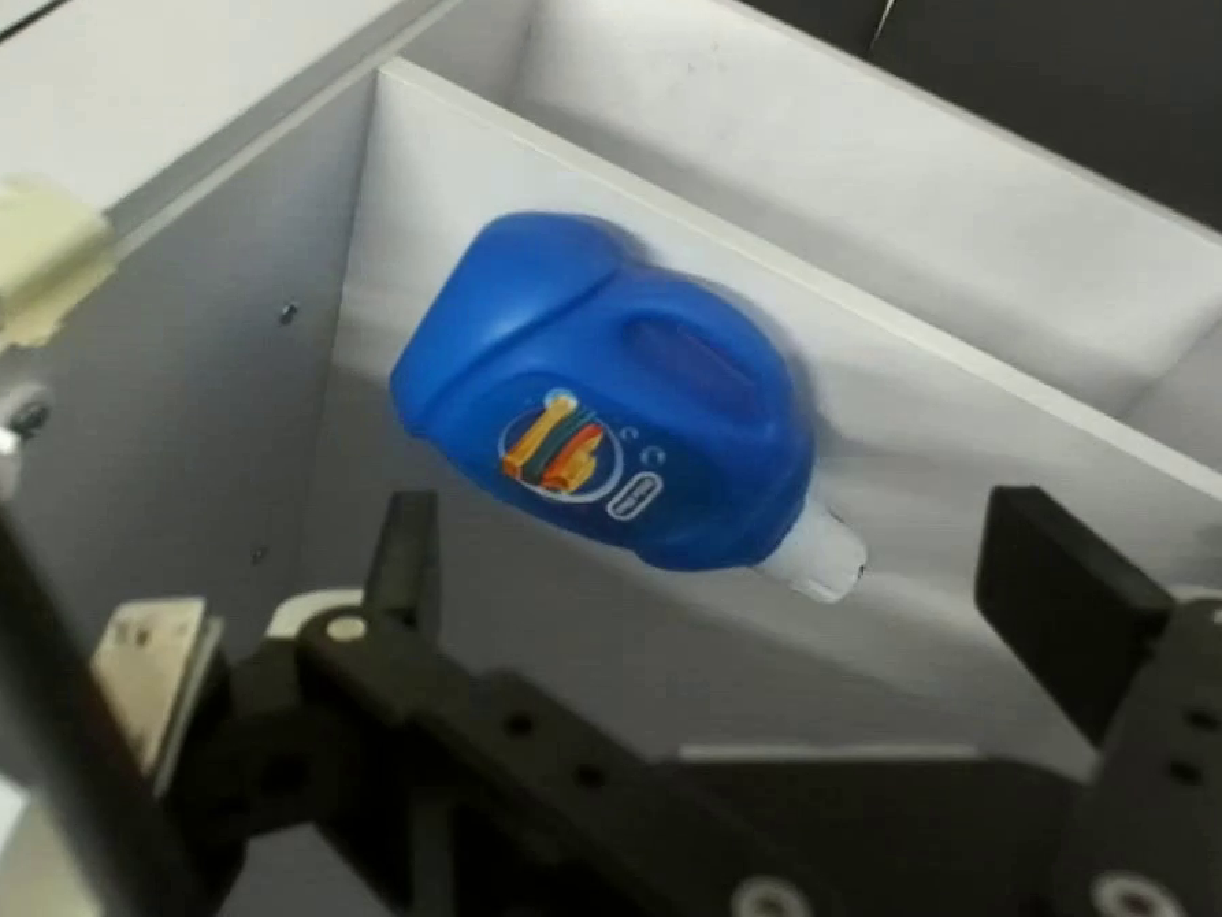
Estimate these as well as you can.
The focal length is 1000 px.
- Quick question, how long is the bottle at (617, 398) (metres)? A rough figure will do.
- 0.13 meters.
- Let's figure out how wide the bottle at (617, 398) is. (Unit: metres) A rough figure will do.
- 0.07 meters.
- From where this photo was taken, how far away is the bottle at (617, 398) (metres)? A rough figure will do.
- 0.23 meters.
